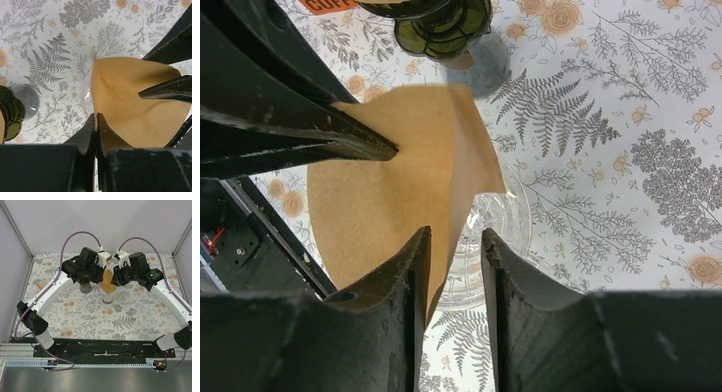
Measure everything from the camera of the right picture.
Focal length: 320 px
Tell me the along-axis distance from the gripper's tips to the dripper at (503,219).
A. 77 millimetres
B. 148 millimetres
B

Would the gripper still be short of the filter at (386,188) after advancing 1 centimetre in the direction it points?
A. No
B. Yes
B

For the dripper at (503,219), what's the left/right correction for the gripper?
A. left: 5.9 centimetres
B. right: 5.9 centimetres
B

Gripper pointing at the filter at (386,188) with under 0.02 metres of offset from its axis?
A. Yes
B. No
B

